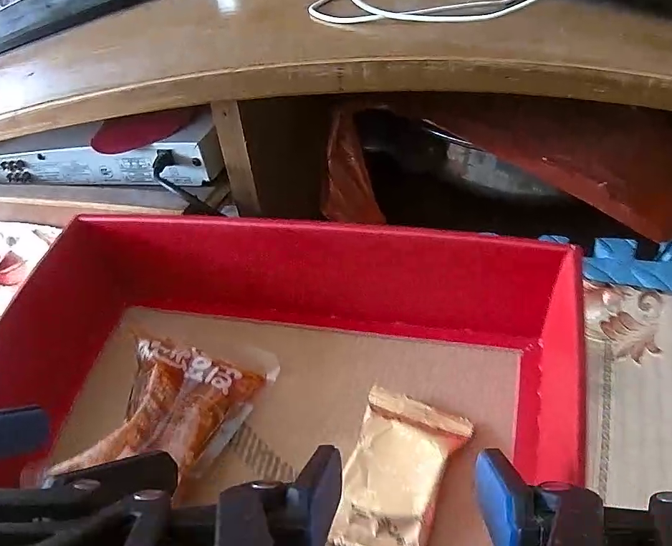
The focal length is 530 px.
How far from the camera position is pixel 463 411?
0.244 meters

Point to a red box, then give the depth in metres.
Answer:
[316,229], 0.253 metres

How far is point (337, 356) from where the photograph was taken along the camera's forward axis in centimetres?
27.9

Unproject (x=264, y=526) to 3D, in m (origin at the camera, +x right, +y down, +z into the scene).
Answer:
(-0.013, 0.040, 0.079)

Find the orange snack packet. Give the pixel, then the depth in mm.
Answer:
(194, 405), 246 mm

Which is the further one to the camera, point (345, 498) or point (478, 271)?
point (478, 271)

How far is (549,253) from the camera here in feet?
0.734

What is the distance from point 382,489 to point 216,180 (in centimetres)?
24.3

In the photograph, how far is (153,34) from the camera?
0.344 m

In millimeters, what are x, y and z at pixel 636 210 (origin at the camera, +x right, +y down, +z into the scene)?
(193, -46, 307)

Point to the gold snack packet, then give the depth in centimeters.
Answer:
(395, 484), 21.4 centimeters

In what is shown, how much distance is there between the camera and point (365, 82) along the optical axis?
0.248 m

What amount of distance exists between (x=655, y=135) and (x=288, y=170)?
269 millimetres

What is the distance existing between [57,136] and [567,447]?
43.5cm

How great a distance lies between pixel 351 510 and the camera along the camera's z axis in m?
0.210

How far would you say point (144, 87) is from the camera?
0.270 meters

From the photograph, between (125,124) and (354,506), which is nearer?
(354,506)

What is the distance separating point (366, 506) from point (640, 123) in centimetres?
31.5

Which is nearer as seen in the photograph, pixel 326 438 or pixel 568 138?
pixel 326 438

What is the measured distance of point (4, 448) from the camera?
16.9 cm
